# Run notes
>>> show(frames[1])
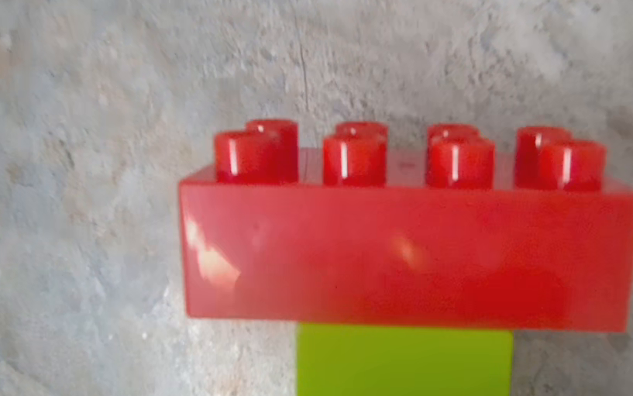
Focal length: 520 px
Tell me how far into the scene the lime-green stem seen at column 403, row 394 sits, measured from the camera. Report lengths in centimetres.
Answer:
~7.9 centimetres
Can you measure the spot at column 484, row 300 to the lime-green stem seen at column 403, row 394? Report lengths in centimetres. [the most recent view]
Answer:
~1.8 centimetres
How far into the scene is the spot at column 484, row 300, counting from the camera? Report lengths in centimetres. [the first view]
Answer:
~7.5 centimetres
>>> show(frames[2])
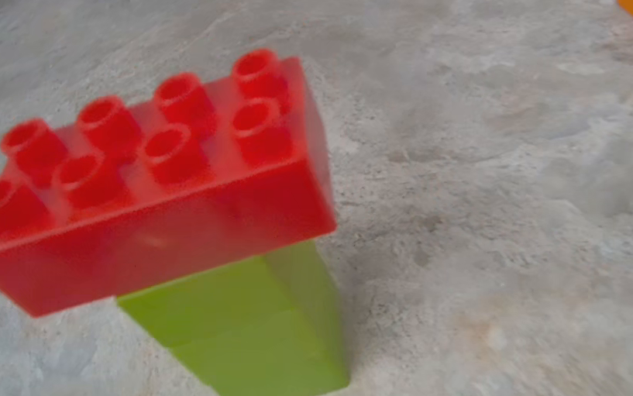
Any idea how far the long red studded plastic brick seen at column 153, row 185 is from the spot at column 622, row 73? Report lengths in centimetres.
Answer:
~17.1 centimetres
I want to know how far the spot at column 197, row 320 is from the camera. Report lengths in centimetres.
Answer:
~11.5 centimetres
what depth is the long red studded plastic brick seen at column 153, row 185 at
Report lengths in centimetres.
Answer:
~9.3 centimetres
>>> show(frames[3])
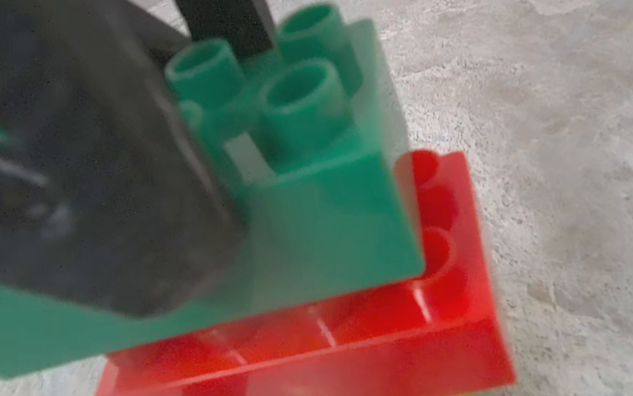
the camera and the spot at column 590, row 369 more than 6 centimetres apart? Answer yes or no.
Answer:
yes
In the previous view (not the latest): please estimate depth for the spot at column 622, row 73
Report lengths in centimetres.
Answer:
~18.0 centimetres
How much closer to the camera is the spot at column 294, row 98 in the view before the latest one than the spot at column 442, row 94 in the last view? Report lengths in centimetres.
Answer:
13.9 centimetres
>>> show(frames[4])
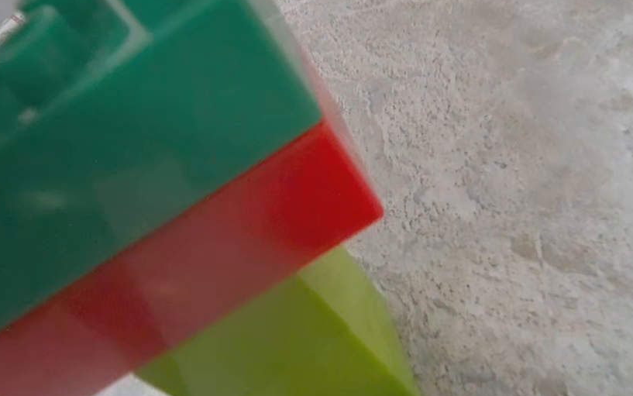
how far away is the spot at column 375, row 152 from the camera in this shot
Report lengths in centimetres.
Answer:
~18.0 centimetres
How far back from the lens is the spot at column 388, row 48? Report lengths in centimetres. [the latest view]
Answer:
~20.9 centimetres
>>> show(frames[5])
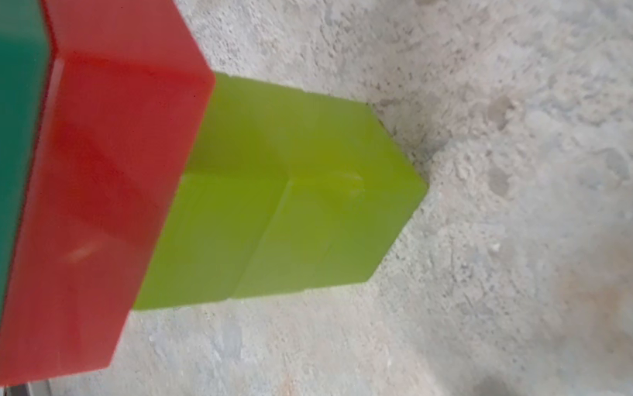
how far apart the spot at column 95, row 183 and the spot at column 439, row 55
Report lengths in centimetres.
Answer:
~7.7 centimetres
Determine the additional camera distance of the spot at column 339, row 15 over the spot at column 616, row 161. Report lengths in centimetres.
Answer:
~6.4 centimetres
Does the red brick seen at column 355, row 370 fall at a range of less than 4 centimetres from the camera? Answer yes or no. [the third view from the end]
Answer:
no
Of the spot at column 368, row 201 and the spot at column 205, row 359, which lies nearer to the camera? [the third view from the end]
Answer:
the spot at column 368, row 201
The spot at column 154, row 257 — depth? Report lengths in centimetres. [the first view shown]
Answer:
~15.5 centimetres
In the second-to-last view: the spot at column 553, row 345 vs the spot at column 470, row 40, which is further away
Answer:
the spot at column 470, row 40
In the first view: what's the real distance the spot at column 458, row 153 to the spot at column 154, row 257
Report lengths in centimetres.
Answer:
~10.5 centimetres
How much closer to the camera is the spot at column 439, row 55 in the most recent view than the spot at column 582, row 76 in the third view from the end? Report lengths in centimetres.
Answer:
8.4 centimetres
